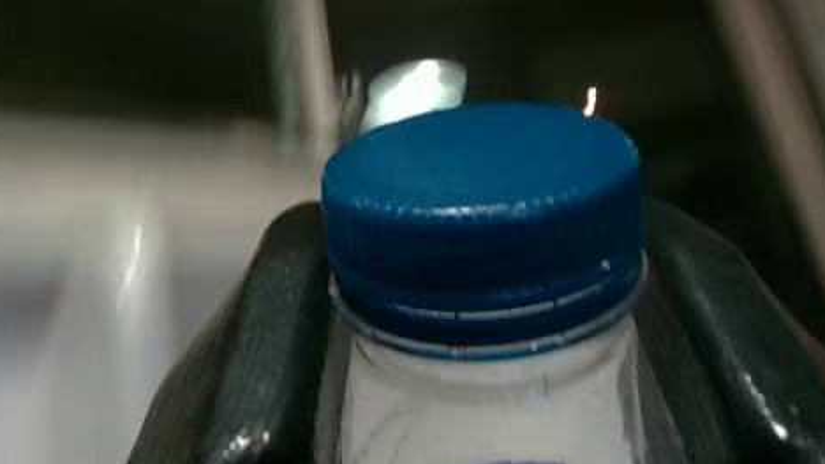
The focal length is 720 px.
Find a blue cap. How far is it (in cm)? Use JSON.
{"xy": [483, 194], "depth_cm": 6.0}
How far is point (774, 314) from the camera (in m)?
0.06
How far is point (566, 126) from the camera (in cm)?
7.4
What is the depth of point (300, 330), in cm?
6.3
